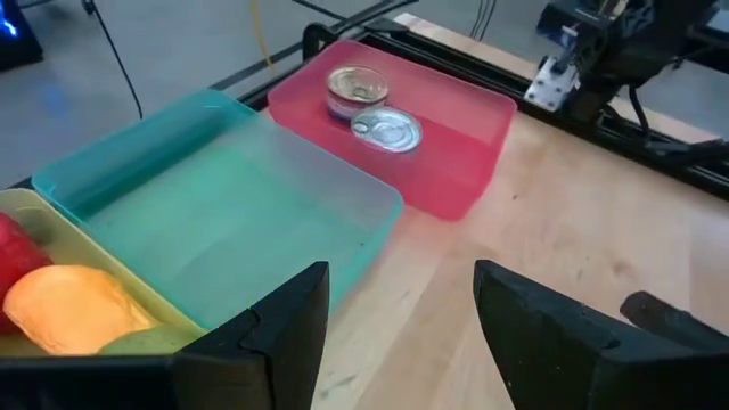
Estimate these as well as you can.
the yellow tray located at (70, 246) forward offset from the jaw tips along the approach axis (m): 0.151
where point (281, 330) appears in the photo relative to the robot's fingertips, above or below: below
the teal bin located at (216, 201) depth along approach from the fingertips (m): 0.261
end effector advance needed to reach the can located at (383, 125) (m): 0.350
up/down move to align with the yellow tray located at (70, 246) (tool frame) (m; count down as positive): 0.065
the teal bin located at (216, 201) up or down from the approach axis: down
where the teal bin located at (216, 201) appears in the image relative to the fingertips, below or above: above
